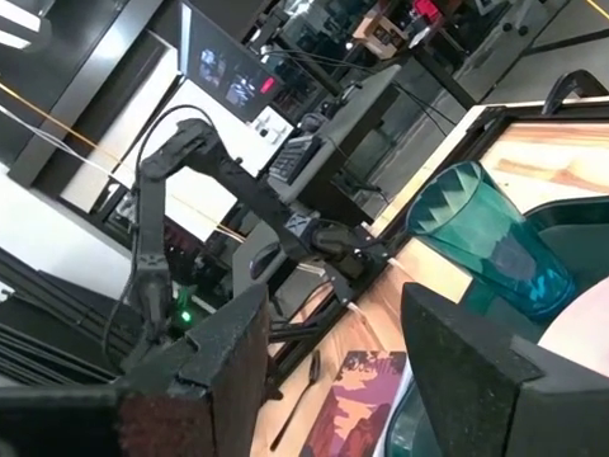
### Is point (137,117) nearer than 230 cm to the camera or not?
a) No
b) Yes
a

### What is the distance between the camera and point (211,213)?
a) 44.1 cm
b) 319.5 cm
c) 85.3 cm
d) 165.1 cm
b

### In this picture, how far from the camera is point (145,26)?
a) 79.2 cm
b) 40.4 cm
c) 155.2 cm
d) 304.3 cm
d

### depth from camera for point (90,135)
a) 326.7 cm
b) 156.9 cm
a

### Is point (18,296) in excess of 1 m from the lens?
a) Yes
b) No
a

